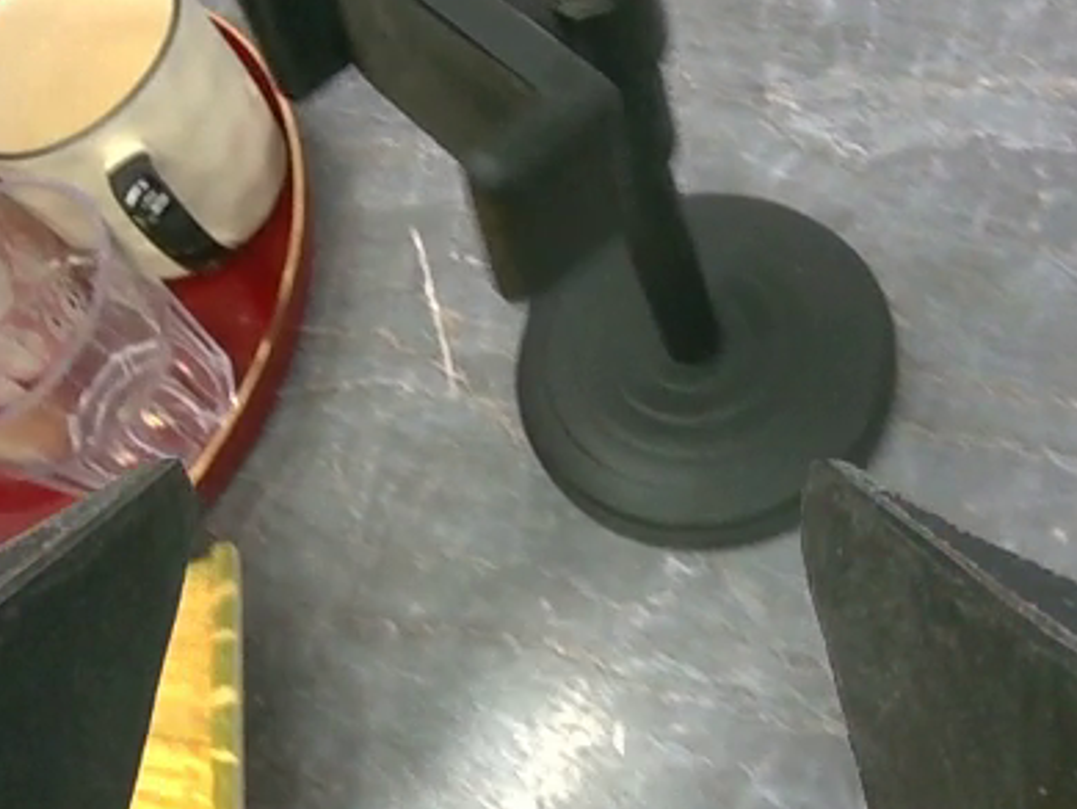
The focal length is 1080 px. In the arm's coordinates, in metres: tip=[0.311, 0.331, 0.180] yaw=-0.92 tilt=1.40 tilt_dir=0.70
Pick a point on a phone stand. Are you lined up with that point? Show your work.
Phone stand: pixel (708, 349)
Spot straight below the gripper: (679, 713)
Offset right in the picture ~ 0.021 m
Offset up in the picture ~ 0.092 m
Picture right, in the arm's axes = (cos(yaw), sin(yaw)) = (cos(-0.92), sin(-0.92)) = (0.606, -0.796)
Picture up, in the arm's axes = (-sin(yaw), cos(yaw)) = (0.796, 0.606)
Move = offset right * picture right + offset up * picture up = 0.021 * (0.606, -0.796) + 0.092 * (0.796, 0.606) = (0.086, 0.039) m
New position = tip + move = (0.311, 0.331) + (0.086, 0.039) = (0.397, 0.370) m
Distance to move = sqrt(0.086**2 + 0.039**2) = 0.094 m
Lined up (within 0.02 m)? 0.094 >= 0.02, so no
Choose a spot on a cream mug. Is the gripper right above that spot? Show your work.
Cream mug: pixel (100, 81)
Spot straight below the gripper: (679, 713)
Offset right in the picture ~ -0.159 m
Offset up in the picture ~ 0.194 m
Picture right, in the arm's axes = (cos(yaw), sin(yaw)) = (cos(-0.92), sin(-0.92)) = (0.606, -0.796)
Picture up, in the arm's axes = (-sin(yaw), cos(yaw)) = (0.796, 0.606)
Move = offset right * picture right + offset up * picture up = -0.159 * (0.606, -0.796) + 0.194 * (0.796, 0.606) = (0.058, 0.244) m
New position = tip + move = (0.311, 0.331) + (0.058, 0.244) = (0.369, 0.575) m
Distance to move = sqrt(0.058**2 + 0.244**2) = 0.251 m
Lined up (within 0.02 m)? 0.251 >= 0.02, so no
